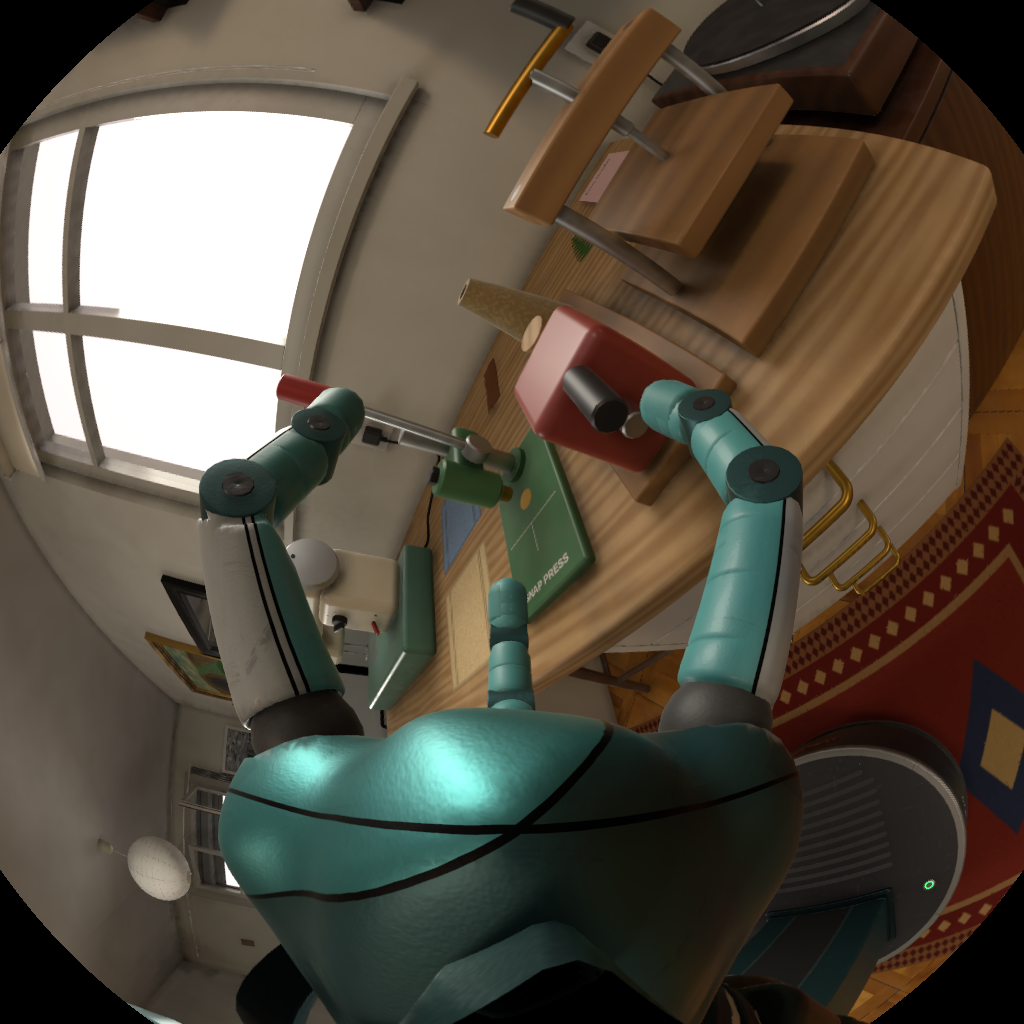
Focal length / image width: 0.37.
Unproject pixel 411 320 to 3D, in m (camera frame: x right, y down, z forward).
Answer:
(-0.182, -0.347, 0.606)

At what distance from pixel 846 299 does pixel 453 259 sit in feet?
1.940

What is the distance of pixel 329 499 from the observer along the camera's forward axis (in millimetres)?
889

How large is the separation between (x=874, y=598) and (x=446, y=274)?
106.6 cm

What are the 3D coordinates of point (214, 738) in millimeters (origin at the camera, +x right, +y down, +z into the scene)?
(-2956, 2251, 2422)

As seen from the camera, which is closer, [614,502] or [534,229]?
[614,502]

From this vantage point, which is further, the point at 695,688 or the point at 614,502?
the point at 614,502

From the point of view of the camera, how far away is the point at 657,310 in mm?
263

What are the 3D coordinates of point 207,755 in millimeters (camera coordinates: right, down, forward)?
(-2981, 2384, 2264)

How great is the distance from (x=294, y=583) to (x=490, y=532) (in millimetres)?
417

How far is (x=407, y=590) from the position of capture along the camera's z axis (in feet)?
2.042

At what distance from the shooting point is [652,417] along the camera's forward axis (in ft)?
0.377

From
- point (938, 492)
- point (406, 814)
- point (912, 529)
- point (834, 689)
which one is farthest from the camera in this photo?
point (834, 689)

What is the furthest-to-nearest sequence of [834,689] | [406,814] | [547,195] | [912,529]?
1. [834,689]
2. [912,529]
3. [547,195]
4. [406,814]

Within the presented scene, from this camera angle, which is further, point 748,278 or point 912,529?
point 912,529

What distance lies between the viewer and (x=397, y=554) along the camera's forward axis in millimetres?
1094

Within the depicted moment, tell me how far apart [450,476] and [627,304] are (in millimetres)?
230

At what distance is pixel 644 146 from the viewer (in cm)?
14.3

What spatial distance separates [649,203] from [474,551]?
44.7 cm

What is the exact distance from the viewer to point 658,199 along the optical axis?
15.4 cm

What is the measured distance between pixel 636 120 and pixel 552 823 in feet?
2.567

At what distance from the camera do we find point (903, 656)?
16.61 inches

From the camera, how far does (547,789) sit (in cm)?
2.2
